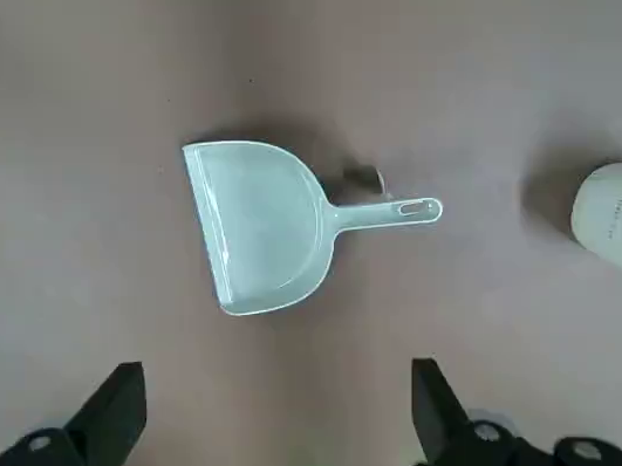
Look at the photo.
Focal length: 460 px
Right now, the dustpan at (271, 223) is forty-four centimetres from the gripper tips.
